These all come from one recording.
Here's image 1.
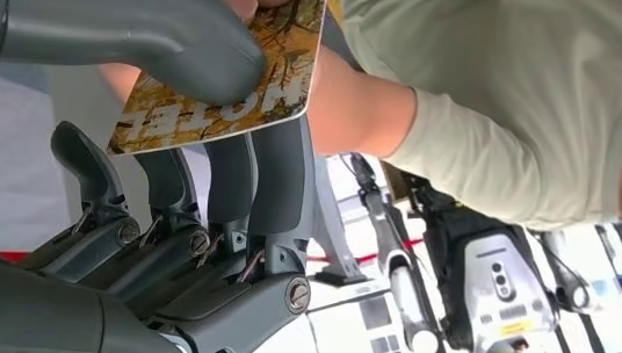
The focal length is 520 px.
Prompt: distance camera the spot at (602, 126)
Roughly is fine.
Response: Around 61 cm.

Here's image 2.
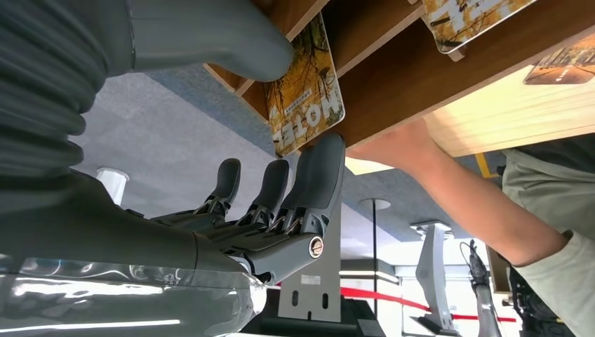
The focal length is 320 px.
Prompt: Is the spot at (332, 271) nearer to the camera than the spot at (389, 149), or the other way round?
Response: The spot at (389, 149), by the look of it.

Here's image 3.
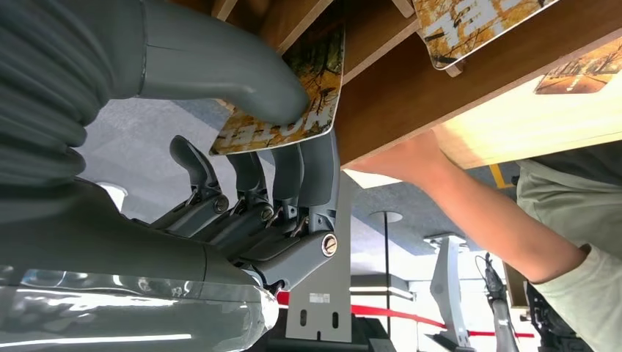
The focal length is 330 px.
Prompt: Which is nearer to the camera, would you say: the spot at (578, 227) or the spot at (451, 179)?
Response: The spot at (451, 179) is nearer the lens.

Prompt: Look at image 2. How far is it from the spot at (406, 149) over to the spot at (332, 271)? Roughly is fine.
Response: Straight line: 75 cm.

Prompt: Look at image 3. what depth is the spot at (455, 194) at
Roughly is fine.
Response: That's 38 cm.

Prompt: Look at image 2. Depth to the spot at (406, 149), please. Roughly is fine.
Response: The spot at (406, 149) sits about 35 cm away.

